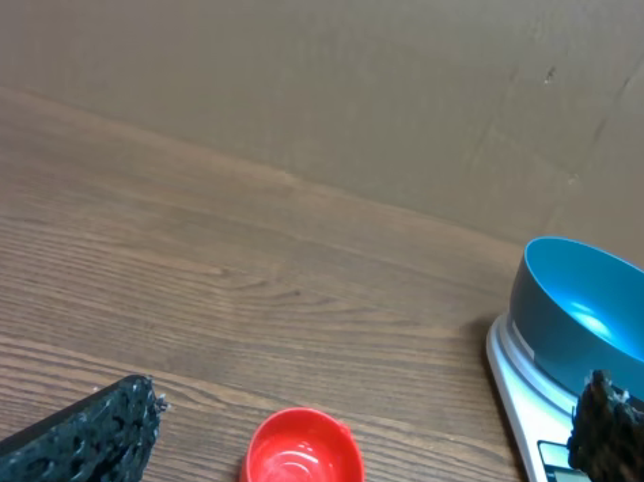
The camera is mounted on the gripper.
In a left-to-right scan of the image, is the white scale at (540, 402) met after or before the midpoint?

After

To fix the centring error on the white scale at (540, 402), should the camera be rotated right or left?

Right

